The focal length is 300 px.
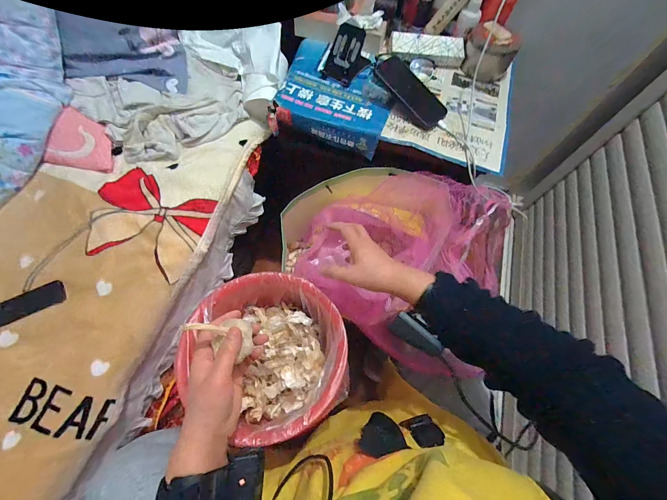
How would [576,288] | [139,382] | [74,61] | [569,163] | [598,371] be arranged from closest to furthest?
[598,371] < [576,288] < [139,382] < [74,61] < [569,163]

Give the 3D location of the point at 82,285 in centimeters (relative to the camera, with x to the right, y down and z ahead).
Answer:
(-41.5, 6.0, 49.0)

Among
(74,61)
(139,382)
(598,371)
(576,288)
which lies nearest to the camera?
(598,371)

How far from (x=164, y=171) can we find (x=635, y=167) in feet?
2.440

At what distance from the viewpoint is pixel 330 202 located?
614 millimetres

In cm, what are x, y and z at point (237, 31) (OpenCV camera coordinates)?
(-21.5, -48.6, 65.9)

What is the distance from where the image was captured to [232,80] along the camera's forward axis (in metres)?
0.671

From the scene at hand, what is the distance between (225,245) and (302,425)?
40.7cm

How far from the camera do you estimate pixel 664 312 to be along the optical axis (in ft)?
0.914

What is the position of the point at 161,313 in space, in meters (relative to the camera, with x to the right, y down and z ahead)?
(-0.306, 0.113, 0.525)

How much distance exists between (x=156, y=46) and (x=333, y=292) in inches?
25.99

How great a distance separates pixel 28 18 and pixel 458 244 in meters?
0.923

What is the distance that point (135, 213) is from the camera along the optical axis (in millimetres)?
553

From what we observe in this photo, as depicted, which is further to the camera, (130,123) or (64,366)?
(130,123)

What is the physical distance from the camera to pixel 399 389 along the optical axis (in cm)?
52.8

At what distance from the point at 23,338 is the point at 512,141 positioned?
1292 mm

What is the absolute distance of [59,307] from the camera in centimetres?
47.4

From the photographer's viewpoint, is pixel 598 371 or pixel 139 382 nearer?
pixel 598 371

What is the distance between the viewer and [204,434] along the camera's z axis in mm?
299

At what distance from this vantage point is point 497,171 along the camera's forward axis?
55.4cm

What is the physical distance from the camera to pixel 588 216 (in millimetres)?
450

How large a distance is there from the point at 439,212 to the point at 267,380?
443 millimetres

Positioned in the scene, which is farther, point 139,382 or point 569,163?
point 569,163
